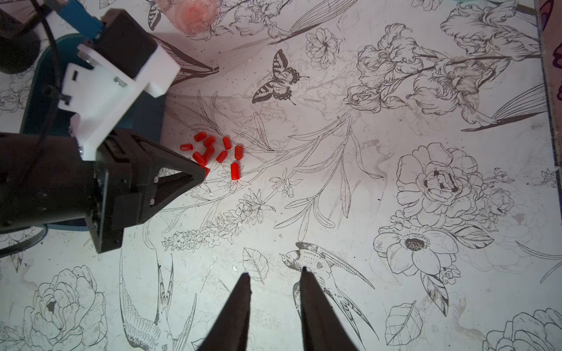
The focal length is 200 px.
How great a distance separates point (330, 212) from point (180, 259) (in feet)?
0.726

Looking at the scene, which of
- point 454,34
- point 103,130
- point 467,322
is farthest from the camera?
point 454,34

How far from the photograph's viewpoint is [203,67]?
0.321 m

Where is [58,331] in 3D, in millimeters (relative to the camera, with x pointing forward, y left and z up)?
(287, 316, -217)

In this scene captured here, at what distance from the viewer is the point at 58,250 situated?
0.998 ft

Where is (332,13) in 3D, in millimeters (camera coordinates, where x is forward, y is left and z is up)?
(310, -90, 232)

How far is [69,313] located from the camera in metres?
0.289

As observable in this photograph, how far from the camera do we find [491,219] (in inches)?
9.80

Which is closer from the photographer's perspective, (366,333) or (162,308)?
(366,333)

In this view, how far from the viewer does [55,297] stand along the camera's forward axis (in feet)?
0.967

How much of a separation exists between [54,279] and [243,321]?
40.0 centimetres

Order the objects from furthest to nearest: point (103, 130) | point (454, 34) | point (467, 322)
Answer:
point (454, 34) → point (467, 322) → point (103, 130)

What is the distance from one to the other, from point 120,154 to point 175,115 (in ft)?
0.639

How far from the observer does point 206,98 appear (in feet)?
1.028

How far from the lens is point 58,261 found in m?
0.302

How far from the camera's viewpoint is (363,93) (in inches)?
11.36

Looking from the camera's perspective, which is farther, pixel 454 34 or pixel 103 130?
pixel 454 34

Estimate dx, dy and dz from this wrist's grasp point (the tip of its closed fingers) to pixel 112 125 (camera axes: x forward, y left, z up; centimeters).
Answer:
(4.3, 11.5, 8.1)

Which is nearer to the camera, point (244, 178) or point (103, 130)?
point (103, 130)

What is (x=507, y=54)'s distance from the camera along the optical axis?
0.901 ft

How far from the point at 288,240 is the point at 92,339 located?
30.8 cm

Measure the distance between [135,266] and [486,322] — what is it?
0.461 m

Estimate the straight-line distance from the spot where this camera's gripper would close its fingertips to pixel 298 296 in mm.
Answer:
196

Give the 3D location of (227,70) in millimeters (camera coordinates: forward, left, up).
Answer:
(316, 77, 151)

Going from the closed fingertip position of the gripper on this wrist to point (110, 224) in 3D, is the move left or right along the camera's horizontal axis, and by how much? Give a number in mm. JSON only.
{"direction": "left", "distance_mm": 122}

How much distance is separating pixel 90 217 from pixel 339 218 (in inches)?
10.13

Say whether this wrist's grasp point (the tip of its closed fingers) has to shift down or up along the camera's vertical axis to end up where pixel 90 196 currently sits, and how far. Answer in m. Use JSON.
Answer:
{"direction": "up", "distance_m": 0.034}
